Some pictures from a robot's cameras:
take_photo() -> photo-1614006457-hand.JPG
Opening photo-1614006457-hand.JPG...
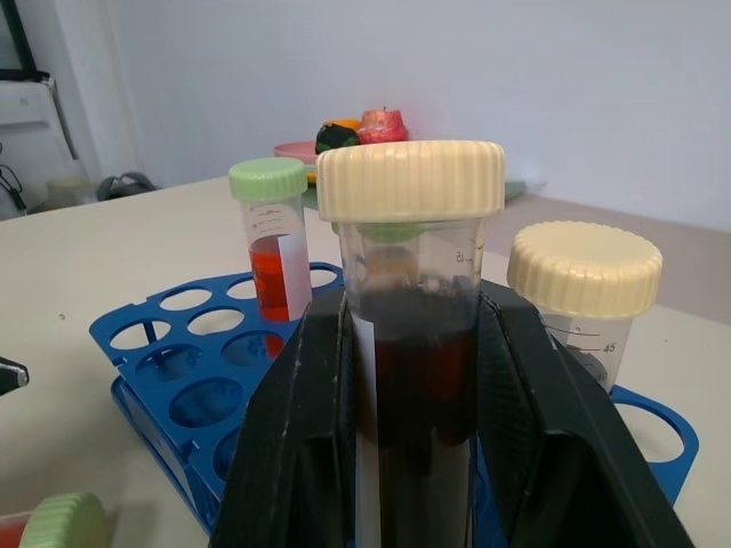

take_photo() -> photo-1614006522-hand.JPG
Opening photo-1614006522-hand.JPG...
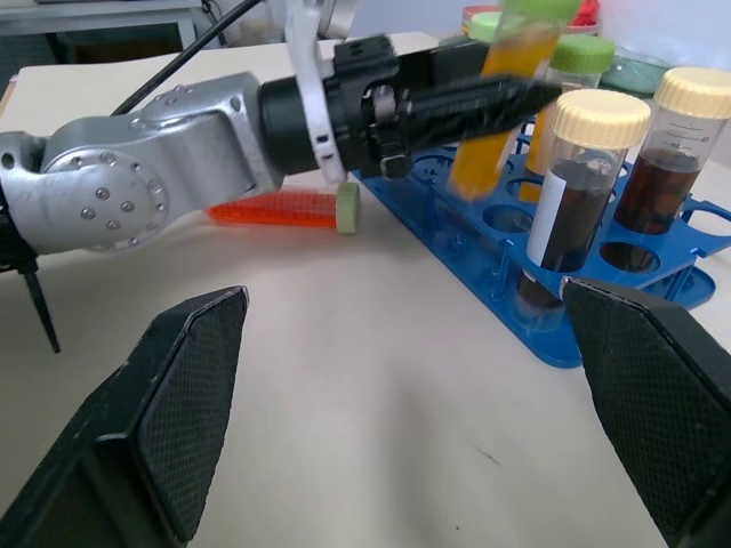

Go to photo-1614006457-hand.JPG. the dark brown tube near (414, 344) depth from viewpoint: 7.4 cm
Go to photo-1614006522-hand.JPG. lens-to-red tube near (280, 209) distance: 30.6 cm
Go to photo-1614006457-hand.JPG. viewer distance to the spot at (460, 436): 8.1 cm
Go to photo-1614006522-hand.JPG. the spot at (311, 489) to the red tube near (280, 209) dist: 18.7 cm
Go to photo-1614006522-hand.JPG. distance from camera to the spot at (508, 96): 20.0 cm
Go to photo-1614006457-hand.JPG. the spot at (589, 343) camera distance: 12.4 cm
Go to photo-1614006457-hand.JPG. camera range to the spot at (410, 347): 7.4 cm
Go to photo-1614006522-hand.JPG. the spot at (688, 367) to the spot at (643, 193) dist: 20.5 cm
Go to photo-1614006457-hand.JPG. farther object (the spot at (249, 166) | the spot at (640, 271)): The spot at (249, 166)
